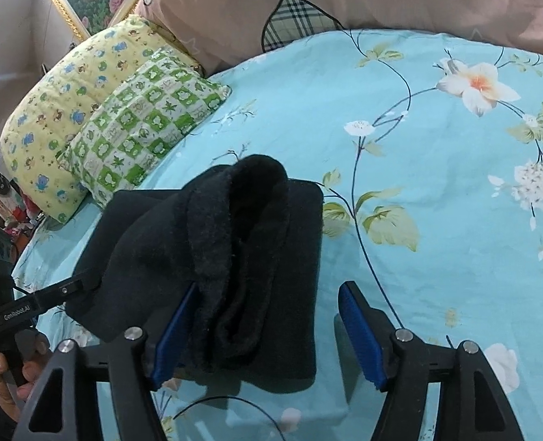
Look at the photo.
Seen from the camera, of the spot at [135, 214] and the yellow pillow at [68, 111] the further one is the yellow pillow at [68, 111].
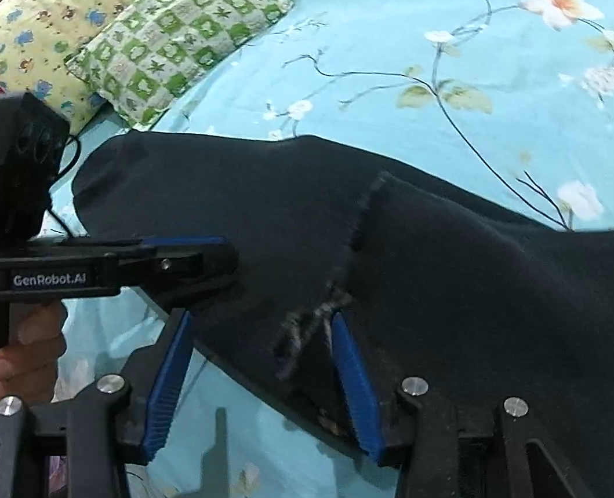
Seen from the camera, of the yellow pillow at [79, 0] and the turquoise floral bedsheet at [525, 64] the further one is the yellow pillow.
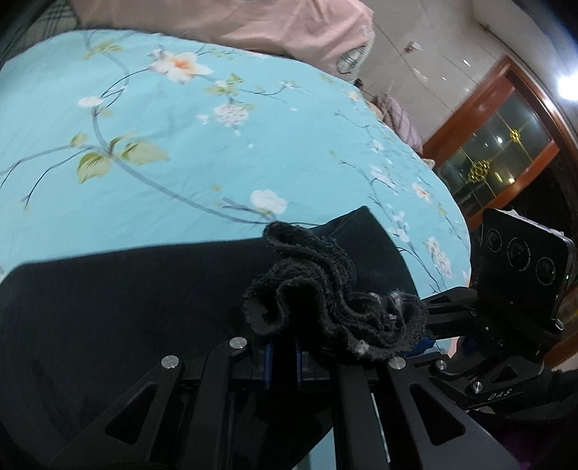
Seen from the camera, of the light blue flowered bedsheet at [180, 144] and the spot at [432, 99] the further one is the spot at [432, 99].
